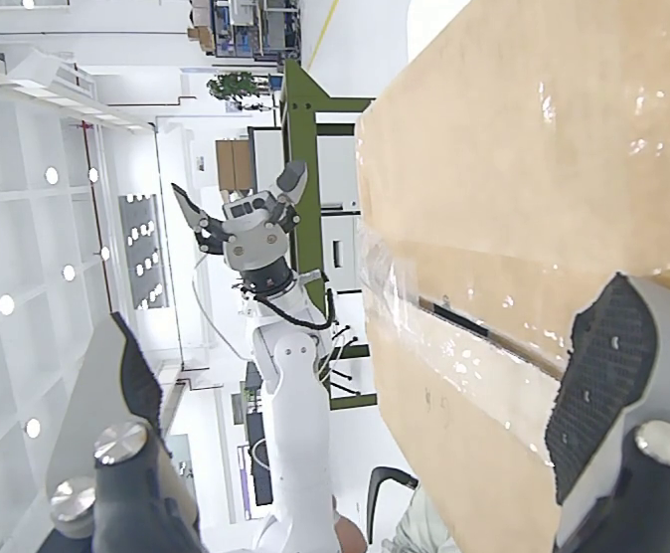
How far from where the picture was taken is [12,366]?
5.22 m

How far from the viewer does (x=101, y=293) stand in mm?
6724

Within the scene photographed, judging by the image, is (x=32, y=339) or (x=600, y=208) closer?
(x=600, y=208)

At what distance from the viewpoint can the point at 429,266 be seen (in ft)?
0.72

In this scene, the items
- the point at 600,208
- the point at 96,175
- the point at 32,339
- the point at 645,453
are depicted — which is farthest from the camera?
the point at 96,175

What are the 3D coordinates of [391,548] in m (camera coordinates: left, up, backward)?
(-0.109, -0.557, -0.941)

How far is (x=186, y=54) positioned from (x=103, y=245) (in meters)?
2.88

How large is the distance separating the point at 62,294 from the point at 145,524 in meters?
6.83

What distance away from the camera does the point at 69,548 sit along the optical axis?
76 mm

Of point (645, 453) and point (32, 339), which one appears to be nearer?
point (645, 453)

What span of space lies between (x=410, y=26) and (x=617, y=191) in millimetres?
632

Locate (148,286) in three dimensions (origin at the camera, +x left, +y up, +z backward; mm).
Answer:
(2520, -142, -6697)

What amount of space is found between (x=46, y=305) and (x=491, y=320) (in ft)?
21.66

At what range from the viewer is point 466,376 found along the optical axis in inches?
7.81

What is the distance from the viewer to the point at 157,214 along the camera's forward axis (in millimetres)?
6558

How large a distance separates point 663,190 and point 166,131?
6974 mm

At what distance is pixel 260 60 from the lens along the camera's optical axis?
17.028ft

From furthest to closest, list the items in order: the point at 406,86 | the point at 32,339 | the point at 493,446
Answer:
the point at 32,339 → the point at 406,86 → the point at 493,446

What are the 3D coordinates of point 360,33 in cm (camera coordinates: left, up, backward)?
(-14.0, 146.4, -285.6)

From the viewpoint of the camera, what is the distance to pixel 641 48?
81mm

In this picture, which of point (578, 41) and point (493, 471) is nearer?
point (578, 41)

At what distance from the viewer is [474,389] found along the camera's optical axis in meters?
0.19

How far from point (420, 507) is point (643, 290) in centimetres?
96.8
